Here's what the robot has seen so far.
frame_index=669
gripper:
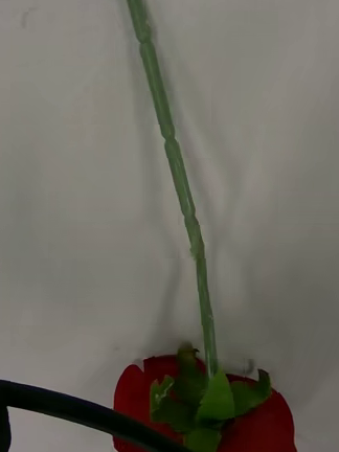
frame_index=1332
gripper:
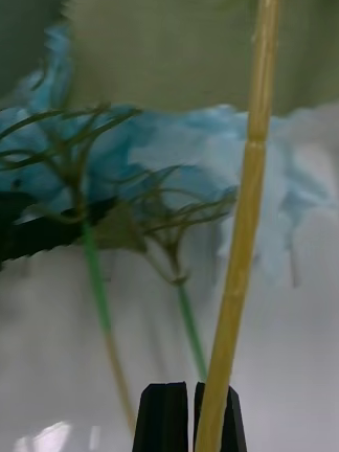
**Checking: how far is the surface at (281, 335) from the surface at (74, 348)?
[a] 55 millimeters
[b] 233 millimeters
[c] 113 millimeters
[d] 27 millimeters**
[c]

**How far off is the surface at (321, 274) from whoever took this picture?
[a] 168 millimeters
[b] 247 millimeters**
[b]

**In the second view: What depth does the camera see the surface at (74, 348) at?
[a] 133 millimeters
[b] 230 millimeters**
[b]

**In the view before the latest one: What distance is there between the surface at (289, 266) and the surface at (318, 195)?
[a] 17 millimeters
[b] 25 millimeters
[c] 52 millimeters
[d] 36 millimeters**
[d]

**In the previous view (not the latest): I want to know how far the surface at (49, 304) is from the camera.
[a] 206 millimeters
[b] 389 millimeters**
[a]

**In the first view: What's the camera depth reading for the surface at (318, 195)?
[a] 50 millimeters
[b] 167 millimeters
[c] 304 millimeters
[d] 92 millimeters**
[b]

